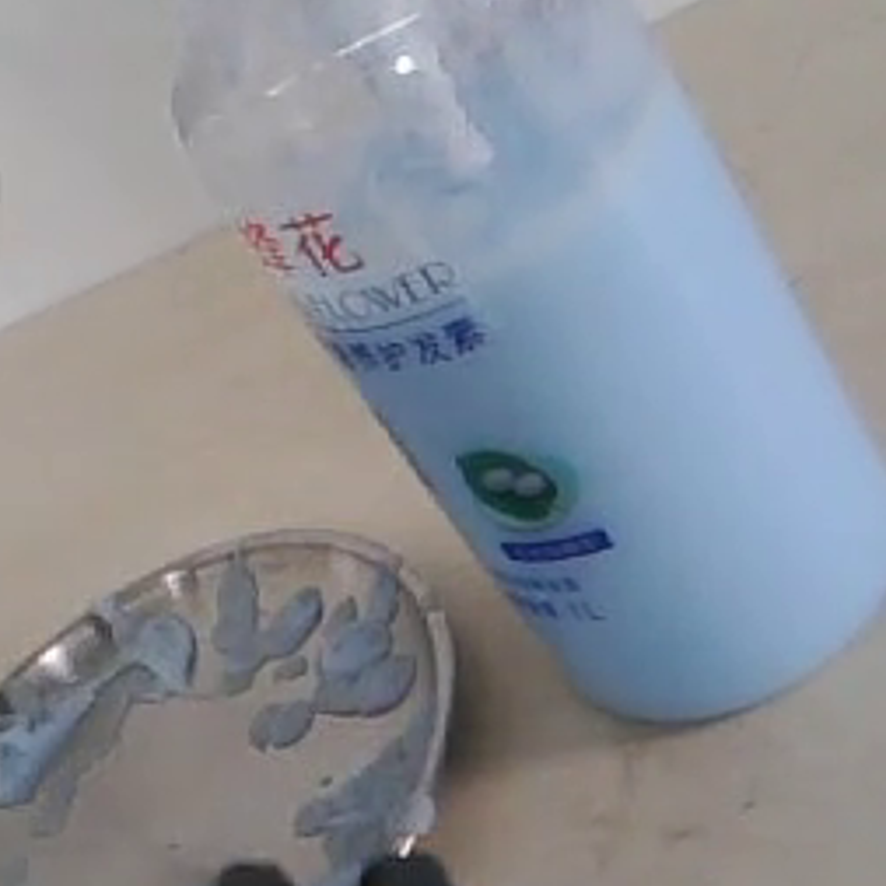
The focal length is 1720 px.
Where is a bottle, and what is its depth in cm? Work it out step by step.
Pixel: (597, 386)
Opposite edges: (303, 318), (688, 103)
Size in the image = sqrt((688 - 303)^2 + (318 - 103)^2) = 441 px
Physical size: about 8.4 cm
Distance = focal length * physical size / size in the image = 1720 * 8.4 / 441 = 32.8 cm
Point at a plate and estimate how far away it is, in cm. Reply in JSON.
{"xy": [127, 824], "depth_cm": 47.2}
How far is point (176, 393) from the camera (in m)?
0.664
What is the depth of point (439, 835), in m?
0.401
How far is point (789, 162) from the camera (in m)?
0.531
